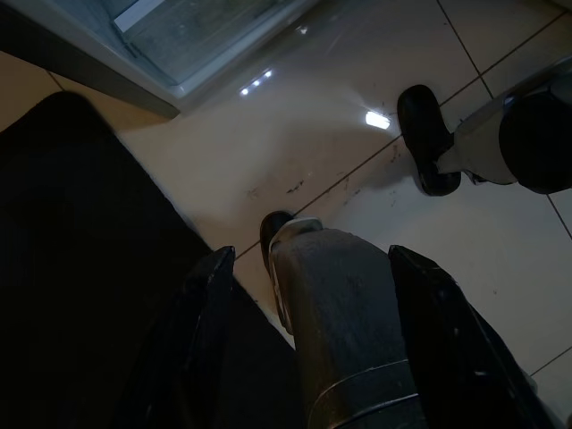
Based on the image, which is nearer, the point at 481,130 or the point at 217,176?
the point at 481,130

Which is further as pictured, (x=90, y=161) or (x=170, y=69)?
(x=90, y=161)

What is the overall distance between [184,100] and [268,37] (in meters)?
0.148

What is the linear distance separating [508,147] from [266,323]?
46.5 centimetres

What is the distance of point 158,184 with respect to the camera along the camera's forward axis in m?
0.589

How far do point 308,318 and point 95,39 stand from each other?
22.5 centimetres

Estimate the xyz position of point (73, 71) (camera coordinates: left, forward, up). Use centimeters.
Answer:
(14.6, 24.6, 10.0)

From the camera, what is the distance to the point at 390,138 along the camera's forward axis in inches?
24.15

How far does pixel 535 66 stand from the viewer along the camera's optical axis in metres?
0.601

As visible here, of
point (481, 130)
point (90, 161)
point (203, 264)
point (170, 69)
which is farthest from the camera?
point (90, 161)

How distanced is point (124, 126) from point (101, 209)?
140 millimetres

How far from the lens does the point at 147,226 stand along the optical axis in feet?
1.953

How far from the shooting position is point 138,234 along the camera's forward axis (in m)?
0.596

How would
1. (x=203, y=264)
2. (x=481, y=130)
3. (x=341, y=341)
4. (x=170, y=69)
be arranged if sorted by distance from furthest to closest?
(x=170, y=69) > (x=481, y=130) > (x=341, y=341) > (x=203, y=264)

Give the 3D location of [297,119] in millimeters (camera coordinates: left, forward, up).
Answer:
(-19, 594, 159)

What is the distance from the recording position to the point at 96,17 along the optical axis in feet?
0.865

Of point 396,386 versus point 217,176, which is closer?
point 396,386

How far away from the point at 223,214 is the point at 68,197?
250 mm

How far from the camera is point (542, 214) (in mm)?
641

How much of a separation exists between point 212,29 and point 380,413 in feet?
1.364

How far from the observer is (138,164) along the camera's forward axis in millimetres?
579

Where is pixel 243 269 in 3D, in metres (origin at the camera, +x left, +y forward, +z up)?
(0.073, 0.622, -0.092)

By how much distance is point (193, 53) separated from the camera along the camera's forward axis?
1.403 feet
